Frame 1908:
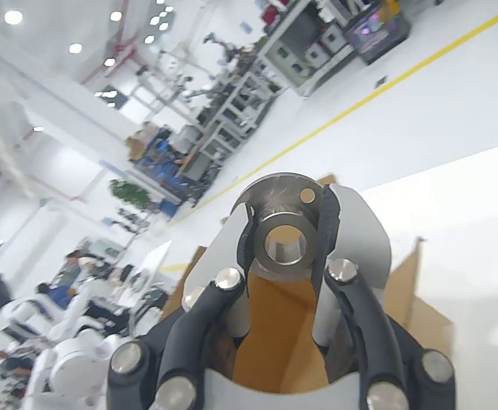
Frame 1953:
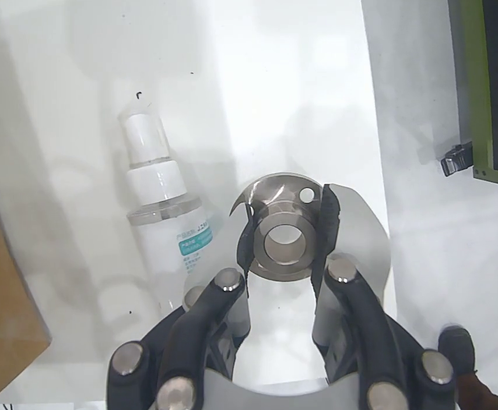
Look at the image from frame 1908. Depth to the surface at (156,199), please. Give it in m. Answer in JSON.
{"estimate_m": 6.07}

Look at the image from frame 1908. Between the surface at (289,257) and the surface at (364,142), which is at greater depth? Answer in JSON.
{"estimate": "surface at (364,142)"}

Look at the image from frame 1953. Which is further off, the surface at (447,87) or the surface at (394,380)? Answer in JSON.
{"estimate": "surface at (447,87)"}

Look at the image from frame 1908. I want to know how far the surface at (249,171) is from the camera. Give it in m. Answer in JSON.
{"estimate_m": 4.13}

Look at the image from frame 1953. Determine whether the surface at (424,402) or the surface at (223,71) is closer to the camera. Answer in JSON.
{"estimate": "surface at (424,402)"}

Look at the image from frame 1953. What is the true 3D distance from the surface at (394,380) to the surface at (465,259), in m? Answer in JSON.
{"estimate_m": 0.91}

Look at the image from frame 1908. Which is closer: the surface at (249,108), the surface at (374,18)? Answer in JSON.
{"estimate": "surface at (374,18)"}

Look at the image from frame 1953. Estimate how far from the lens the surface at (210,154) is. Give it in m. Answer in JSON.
{"estimate_m": 0.17}

